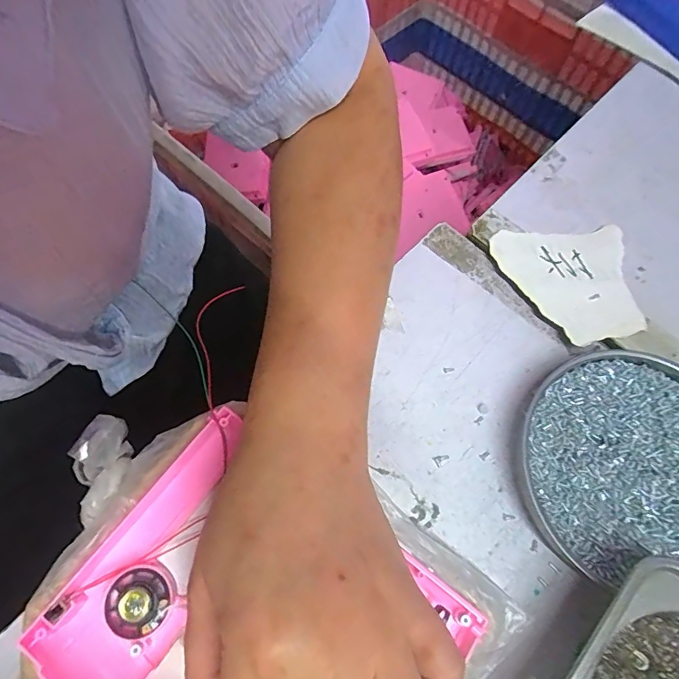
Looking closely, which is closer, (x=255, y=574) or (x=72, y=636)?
(x=255, y=574)

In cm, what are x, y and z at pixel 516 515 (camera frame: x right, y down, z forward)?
(10.4, 10.3, 26.4)

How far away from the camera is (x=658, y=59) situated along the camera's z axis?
412 mm

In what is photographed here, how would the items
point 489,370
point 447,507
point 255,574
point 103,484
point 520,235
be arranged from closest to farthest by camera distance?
point 255,574 → point 103,484 → point 447,507 → point 489,370 → point 520,235

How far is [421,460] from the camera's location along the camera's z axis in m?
0.27

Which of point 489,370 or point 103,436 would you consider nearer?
point 103,436

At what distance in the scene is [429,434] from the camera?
0.28 m

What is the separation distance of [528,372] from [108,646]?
273mm

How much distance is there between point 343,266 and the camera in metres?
0.23

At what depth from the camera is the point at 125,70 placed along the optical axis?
21.0 cm

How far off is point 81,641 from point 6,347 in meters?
0.14

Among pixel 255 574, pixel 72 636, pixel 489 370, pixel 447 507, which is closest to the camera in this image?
pixel 255 574

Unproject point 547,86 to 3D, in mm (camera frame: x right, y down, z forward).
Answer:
(458, -558, 994)

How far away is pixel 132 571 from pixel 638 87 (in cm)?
58.0

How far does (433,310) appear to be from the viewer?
31.0 cm

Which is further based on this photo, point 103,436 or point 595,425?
point 595,425

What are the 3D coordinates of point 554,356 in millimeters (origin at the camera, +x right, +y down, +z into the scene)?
(144, 11, 302)

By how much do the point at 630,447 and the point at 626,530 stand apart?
4.8cm

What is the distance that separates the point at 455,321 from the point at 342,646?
213mm

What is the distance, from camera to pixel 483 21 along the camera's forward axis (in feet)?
3.29

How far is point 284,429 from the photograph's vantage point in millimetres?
188

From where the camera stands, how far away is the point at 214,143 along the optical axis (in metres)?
0.79

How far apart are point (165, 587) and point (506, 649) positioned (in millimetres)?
163
